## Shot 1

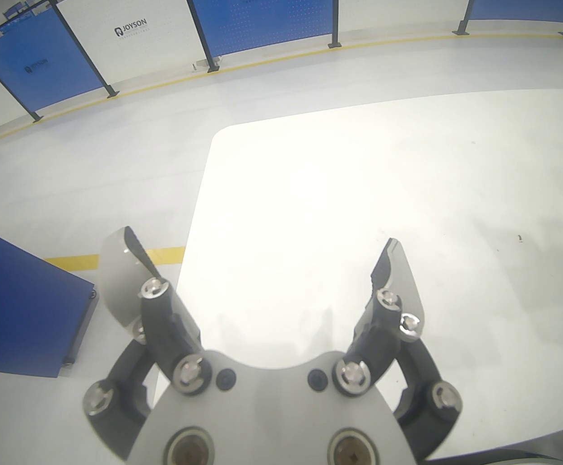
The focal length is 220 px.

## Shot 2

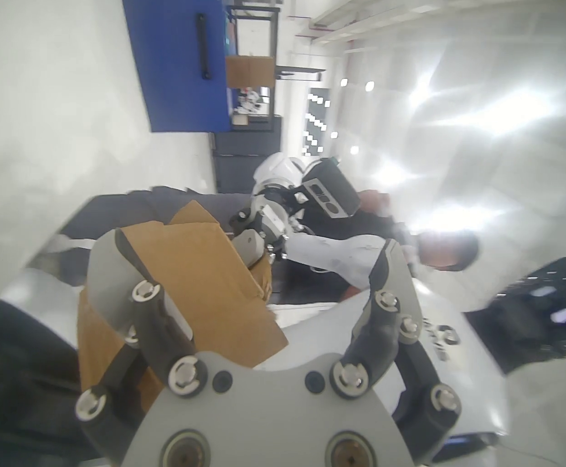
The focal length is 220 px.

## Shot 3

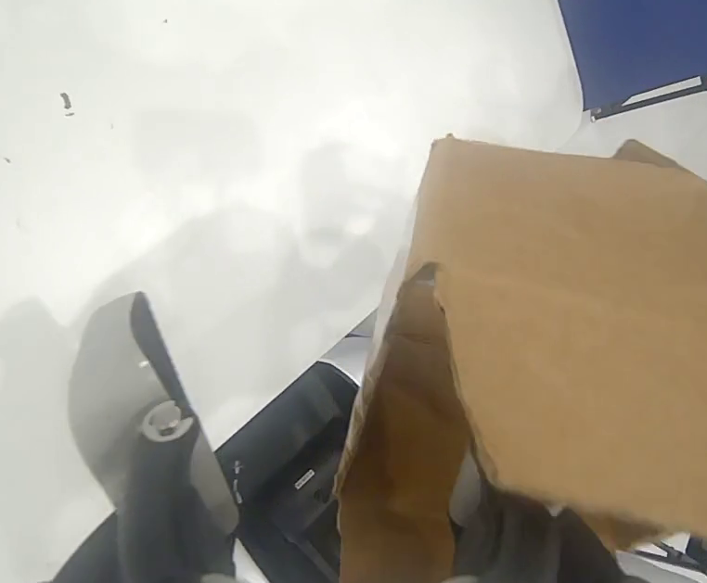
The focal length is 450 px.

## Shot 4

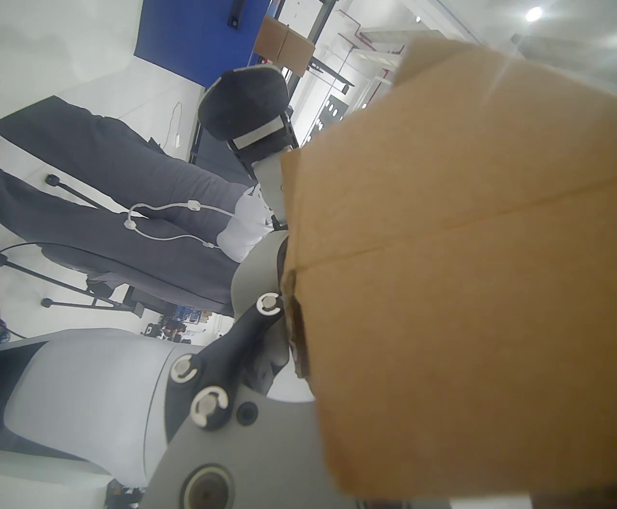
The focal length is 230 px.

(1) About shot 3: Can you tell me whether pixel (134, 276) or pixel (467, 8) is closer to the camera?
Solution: That would be pixel (134, 276).
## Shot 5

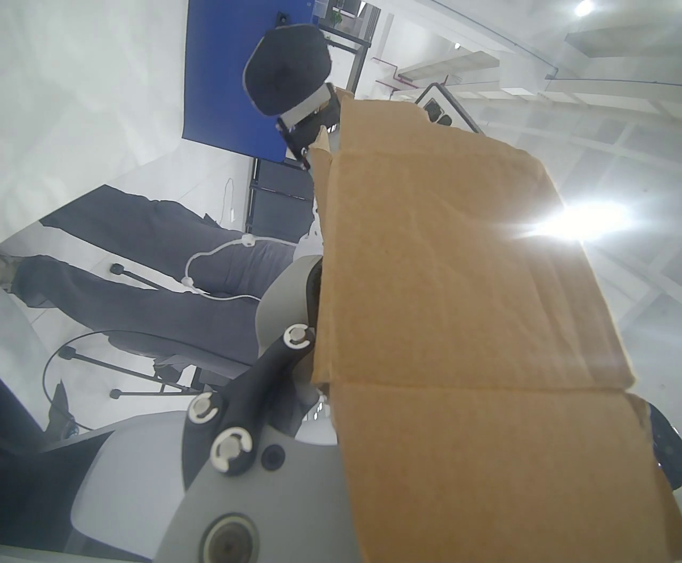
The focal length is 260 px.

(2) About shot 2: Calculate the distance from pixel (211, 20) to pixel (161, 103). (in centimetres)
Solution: Best guess: 23.3 cm.
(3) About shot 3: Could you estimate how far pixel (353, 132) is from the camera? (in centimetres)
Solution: Roughly 34.9 cm from the viewpoint.
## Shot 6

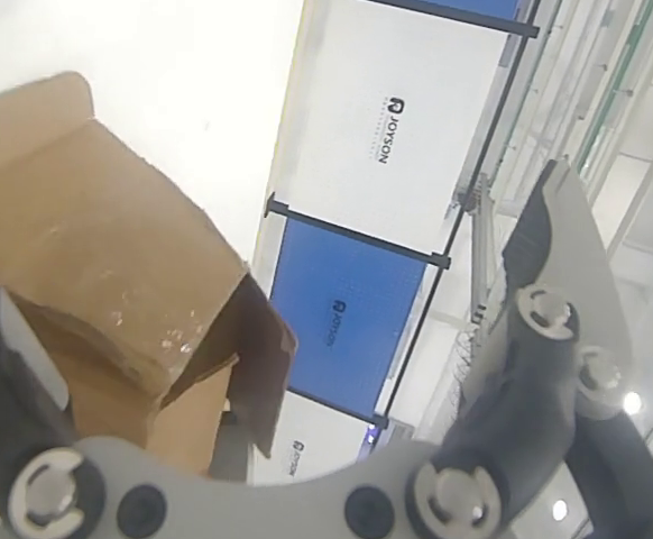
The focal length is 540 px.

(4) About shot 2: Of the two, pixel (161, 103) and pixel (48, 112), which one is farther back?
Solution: Pixel (161, 103), by depth.
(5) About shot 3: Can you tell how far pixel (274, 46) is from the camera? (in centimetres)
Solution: It's about 30.9 cm away.
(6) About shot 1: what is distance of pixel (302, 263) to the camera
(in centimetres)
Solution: That's 30.2 cm.
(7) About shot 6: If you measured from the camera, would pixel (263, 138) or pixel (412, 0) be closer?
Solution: Pixel (263, 138) is closer to the camera.
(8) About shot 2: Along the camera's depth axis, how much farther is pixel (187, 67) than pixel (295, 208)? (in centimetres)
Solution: About 19.3 cm further away.
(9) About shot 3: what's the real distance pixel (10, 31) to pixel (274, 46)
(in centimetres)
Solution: Looks like 15.2 cm.
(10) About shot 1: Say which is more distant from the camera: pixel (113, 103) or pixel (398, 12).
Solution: Pixel (113, 103) sits farther back.
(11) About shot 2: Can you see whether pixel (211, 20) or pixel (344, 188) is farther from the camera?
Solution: Pixel (211, 20).
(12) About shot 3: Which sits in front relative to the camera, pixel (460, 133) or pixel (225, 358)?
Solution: It's pixel (225, 358).
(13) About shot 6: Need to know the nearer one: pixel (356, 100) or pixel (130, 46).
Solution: The nearer one is pixel (130, 46).
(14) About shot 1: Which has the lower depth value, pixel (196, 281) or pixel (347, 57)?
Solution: Pixel (196, 281).
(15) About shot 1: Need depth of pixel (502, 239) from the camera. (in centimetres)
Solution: It's 28.1 cm away.
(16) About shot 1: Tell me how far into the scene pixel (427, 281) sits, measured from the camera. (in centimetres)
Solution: Its depth is about 26.6 cm.
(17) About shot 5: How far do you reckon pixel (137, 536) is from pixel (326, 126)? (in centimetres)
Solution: Roughly 48.4 cm in a straight line.
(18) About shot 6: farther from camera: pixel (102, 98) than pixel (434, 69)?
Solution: No.
